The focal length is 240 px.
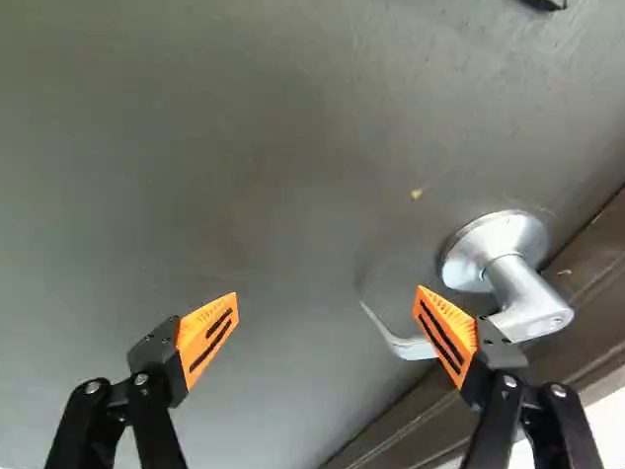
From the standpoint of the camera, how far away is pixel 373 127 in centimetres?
14.5

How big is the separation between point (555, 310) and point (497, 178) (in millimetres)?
92

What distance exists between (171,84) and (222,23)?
42mm

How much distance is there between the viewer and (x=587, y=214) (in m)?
0.175

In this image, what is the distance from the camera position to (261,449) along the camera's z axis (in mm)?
455

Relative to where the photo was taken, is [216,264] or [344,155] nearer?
[344,155]

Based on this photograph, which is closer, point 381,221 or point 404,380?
point 381,221

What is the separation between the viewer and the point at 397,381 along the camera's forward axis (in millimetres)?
312

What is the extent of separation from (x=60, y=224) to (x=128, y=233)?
48mm

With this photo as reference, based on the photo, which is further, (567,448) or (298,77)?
(298,77)

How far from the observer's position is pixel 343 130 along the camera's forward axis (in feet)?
0.477

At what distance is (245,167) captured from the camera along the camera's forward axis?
0.512 ft

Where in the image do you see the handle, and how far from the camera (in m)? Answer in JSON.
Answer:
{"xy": [529, 299], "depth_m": 0.140}

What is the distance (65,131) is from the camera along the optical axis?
0.471ft

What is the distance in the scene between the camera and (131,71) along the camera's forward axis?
12.9 centimetres

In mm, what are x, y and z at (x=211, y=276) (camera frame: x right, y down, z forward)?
(-87, 37, 205)

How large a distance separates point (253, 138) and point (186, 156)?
0.146 ft

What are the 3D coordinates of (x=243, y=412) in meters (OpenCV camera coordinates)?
(-0.108, 0.277, 0.356)
